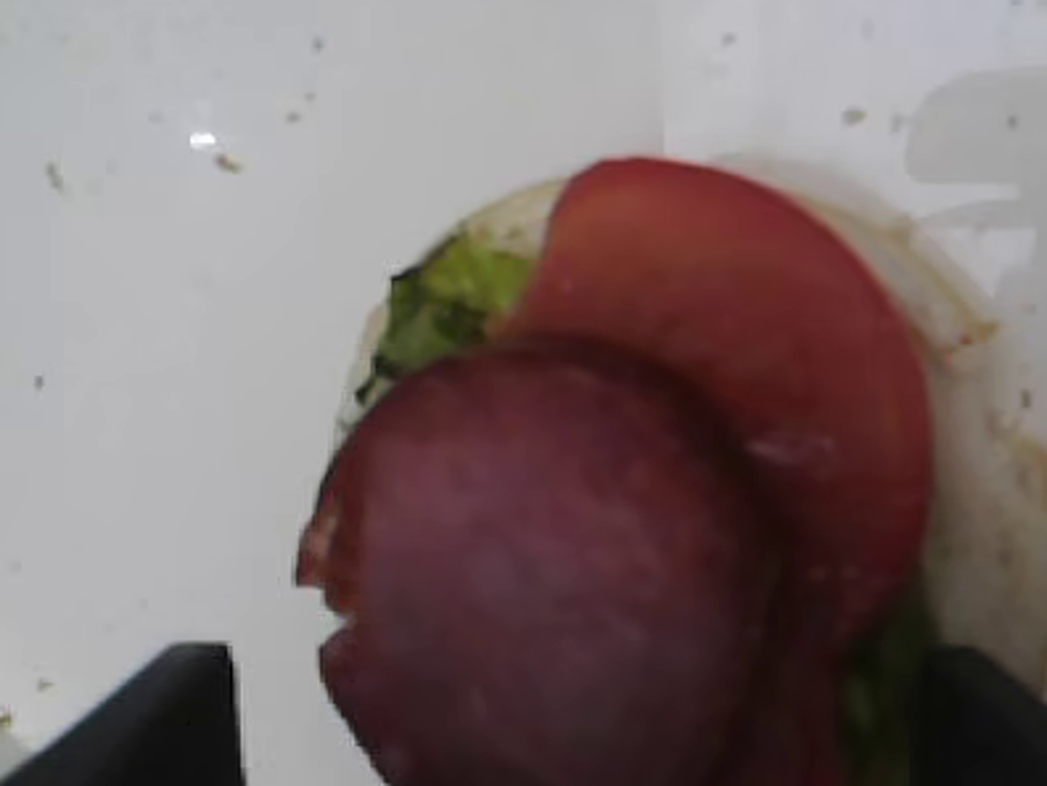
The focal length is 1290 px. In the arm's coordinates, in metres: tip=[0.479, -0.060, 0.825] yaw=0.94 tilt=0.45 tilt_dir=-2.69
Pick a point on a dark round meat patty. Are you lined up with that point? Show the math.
Dark round meat patty: pixel (548, 602)
Spot straight below the gripper: (618, 701)
Gap right in the picture ≈ -0.008 m
Gap up in the picture ≈ 0.009 m
Picture right, in the arm's axes = (cos(yaw), sin(yaw)) = (cos(0.94), sin(0.94)) = (0.590, 0.808)
Picture up, in the arm's axes = (-sin(yaw), cos(yaw)) = (-0.808, 0.590)
Move = gap right × picture right + gap up × picture up = -0.008 × (0.590, 0.808) + 0.009 × (-0.808, 0.590) = (-0.012, -0.001) m
New position = tip + move = (0.479, -0.060) + (-0.012, -0.001) = (0.467, -0.061) m
Distance to move = √((-0.012)² + (-0.001)²) = 0.012 m
Lined up (within 0.02 m)? 0.012 < 0.02, so yes
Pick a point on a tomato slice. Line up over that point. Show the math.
Tomato slice: pixel (783, 324)
Spot straight below the gripper: (618, 701)
Gap right in the picture ≈ 0.013 m
Gap up in the picture ≈ 0.037 m
Picture right, in the arm's axes = (cos(yaw), sin(yaw)) = (cos(0.94), sin(0.94)) = (0.590, 0.808)
Picture up, in the arm's axes = (-sin(yaw), cos(yaw)) = (-0.808, 0.590)
Move = gap right × picture right + gap up × picture up = 0.013 × (0.590, 0.808) + 0.037 × (-0.808, 0.590) = (-0.022, 0.032) m
New position = tip + move = (0.479, -0.060) + (-0.022, 0.032) = (0.457, -0.028) m
Distance to move = √((-0.022)² + 0.032²) = 0.039 m
Already lined up (within 0.02 m)? 0.039 ≥ 0.02, so no
